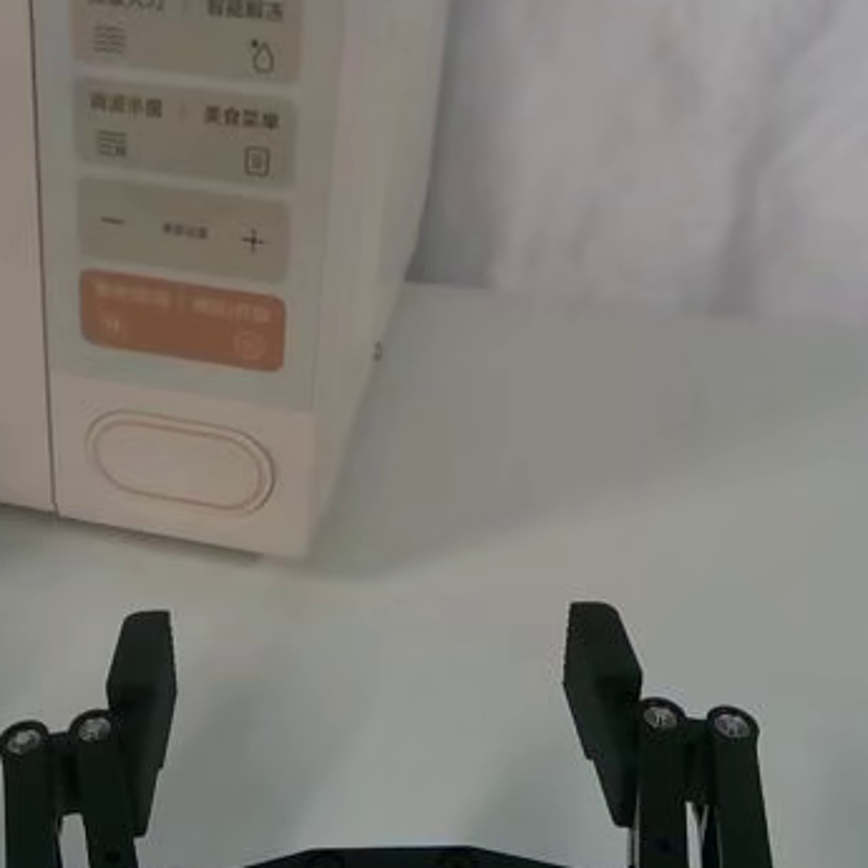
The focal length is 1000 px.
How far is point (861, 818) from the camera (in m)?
0.25
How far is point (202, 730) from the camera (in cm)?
25.7
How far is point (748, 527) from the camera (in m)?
0.36
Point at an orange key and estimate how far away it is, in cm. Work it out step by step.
Location: (179, 320)
Edge pixels: (82, 305), (283, 336)
Apparent size = √((283 − 82)² + (336 − 305)²) = 203 px
True size ≈ 5.7 cm
Depth = focal length × true size ÷ apparent size = 1000 × 5.7 ÷ 203 = 28.1 cm
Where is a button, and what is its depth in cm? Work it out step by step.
Location: (179, 461)
Edge pixels: (89, 444), (272, 478)
Apparent size = √((272 − 89)² + (478 − 444)²) = 186 px
True size ≈ 5.6 cm
Depth = focal length × true size ÷ apparent size = 1000 × 5.6 ÷ 186 = 30.1 cm
